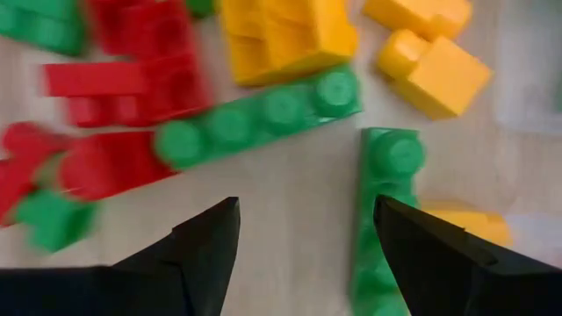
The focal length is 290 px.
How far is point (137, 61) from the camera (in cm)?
15.8
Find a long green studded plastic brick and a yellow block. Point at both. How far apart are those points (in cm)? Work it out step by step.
Long green studded plastic brick: pixel (247, 123), depth ≈ 16.1 cm
Yellow block: pixel (440, 77), depth ≈ 15.8 cm
Gap across the image ≈ 11.1 cm
Depth gap = 16.1 − 15.8 = 0.3 cm
Distance = √(gap across the image² + depth gap²) = √(11.1² + 0.3²) = 11.1 cm
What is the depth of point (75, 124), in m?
0.17
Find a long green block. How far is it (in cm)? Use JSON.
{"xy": [44, 23], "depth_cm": 16.4}
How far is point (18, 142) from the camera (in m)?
0.17
